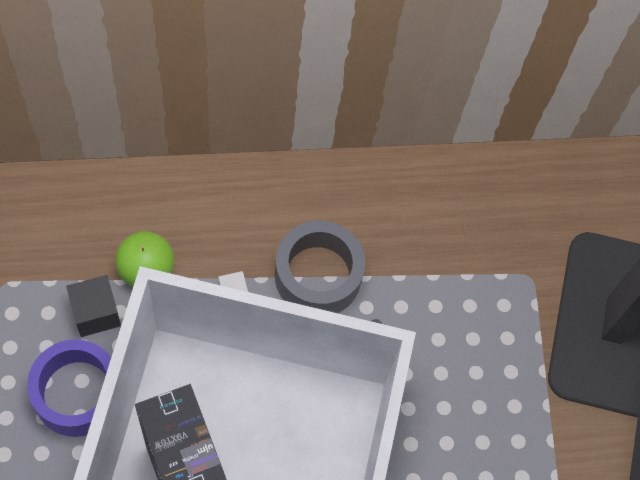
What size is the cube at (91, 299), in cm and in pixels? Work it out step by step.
Actual size ≈ 6.3 cm
Edges: (86, 280), (100, 331)
Size in the image = √((100 - 86)² + (331 - 280)²) = 53 px
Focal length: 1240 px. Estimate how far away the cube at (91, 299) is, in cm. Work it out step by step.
Depth = focal length × actual size / size in the image = 1240 × 6.3 / 53 = 147.4 cm
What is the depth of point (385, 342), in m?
1.315
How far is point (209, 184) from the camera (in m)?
1.542
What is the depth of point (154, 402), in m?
1.233
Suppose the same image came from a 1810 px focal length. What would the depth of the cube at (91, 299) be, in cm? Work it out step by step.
Depth = focal length × actual size / size in the image = 1810 × 6.3 / 53 = 215.2 cm
